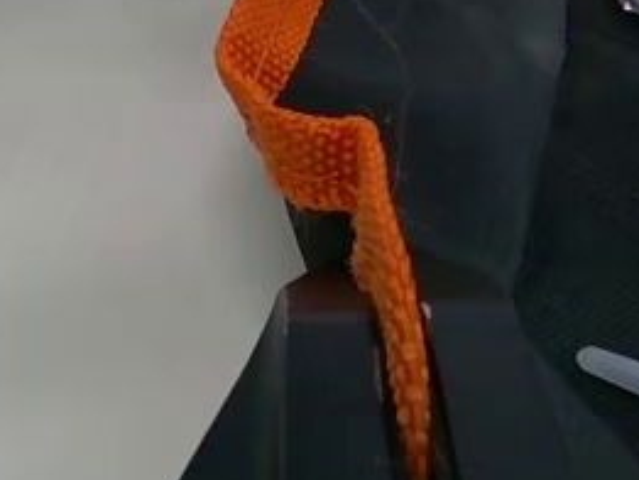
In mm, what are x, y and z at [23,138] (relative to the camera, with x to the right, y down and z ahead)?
(-45, -15, 147)

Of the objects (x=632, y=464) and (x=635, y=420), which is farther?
(x=635, y=420)

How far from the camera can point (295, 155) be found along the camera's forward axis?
0.12 metres

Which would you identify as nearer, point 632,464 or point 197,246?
point 632,464

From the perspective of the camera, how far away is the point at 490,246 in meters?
0.13

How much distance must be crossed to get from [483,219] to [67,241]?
0.193 feet

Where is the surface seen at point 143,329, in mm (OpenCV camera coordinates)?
(-24, 12, 132)

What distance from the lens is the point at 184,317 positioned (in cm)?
13.4

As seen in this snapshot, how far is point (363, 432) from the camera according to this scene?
0.07 m

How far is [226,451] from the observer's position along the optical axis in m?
0.07

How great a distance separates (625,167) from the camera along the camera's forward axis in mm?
149

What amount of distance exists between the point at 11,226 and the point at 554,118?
0.08 meters

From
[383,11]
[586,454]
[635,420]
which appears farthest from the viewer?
[383,11]

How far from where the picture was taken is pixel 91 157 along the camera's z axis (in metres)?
0.15

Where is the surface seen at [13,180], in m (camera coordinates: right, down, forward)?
(-0.045, -0.009, 0.143)

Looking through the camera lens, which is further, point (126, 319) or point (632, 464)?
point (126, 319)

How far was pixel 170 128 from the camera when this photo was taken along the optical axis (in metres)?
0.15

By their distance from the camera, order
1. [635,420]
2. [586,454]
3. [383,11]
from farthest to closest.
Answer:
[383,11] → [635,420] → [586,454]

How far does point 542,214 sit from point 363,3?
42 mm

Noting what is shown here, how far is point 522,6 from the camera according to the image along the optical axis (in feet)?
0.52

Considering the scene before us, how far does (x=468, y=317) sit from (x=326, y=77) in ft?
0.23
